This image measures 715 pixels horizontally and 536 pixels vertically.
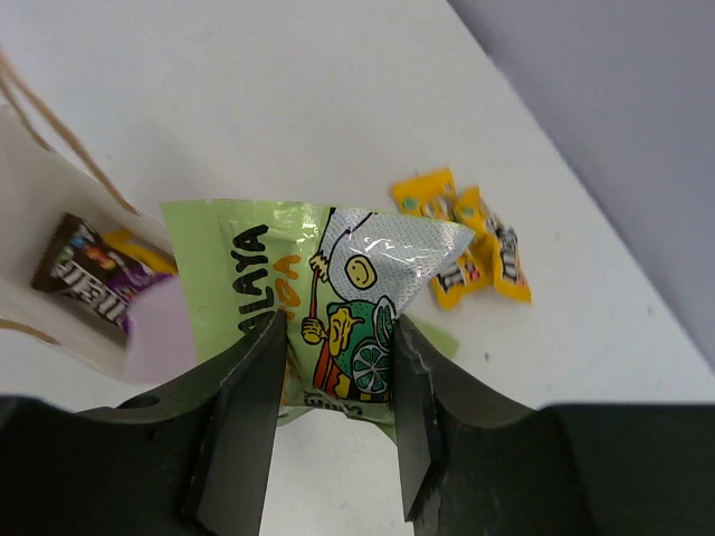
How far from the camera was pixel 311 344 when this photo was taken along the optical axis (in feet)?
0.462

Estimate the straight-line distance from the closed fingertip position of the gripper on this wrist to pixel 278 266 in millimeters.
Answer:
28

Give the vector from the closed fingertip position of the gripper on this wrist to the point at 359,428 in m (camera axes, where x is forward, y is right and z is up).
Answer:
(0.259, 0.008, -0.127)

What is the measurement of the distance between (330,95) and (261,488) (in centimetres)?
45.1

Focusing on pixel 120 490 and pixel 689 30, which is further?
pixel 689 30

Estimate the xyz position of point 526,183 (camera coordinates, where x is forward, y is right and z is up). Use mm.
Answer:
(498, 193, 104)

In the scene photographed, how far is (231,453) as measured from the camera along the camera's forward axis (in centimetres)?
7.8

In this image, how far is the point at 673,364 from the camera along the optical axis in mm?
477

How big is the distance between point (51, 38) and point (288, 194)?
291mm

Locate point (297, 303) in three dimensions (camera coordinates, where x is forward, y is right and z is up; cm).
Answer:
(14.1, -1.9, -0.9)

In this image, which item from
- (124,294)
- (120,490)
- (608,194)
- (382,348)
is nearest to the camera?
(120,490)

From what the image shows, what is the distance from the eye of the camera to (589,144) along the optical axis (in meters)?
0.488

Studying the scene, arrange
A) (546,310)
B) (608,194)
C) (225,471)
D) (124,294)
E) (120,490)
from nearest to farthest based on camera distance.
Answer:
1. (120,490)
2. (225,471)
3. (124,294)
4. (546,310)
5. (608,194)

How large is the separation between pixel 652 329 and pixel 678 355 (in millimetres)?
40

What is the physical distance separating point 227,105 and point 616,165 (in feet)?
1.389

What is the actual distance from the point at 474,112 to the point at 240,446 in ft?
1.654

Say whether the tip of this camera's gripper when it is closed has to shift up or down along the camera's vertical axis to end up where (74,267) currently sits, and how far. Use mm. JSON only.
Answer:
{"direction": "up", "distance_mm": 22}

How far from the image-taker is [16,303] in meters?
0.307

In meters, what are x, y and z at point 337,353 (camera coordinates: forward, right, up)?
(0.138, -0.006, -0.025)

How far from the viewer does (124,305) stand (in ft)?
1.047

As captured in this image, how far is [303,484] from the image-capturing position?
0.389 m

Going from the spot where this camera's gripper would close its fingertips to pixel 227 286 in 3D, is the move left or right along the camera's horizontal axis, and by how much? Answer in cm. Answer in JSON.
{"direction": "left", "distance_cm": 4.0}

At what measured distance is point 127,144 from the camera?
43.2cm

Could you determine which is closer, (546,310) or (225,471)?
(225,471)

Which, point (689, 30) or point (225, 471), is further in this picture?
point (689, 30)

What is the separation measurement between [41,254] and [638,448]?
39.2 centimetres

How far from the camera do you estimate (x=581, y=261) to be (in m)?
0.487
